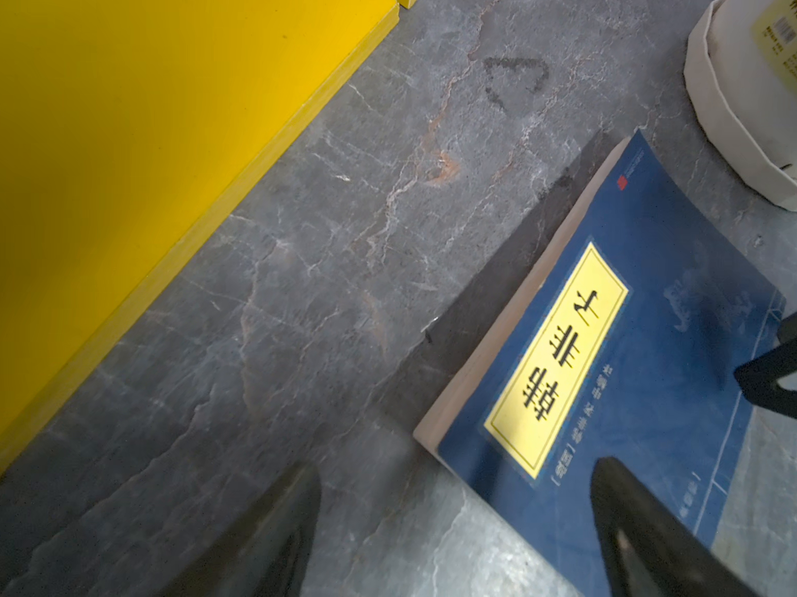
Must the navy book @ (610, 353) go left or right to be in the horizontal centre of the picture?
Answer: left
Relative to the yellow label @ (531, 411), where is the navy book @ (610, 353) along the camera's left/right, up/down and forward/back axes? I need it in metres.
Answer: right by 0.039 / up by 0.016 / forward by 0.023
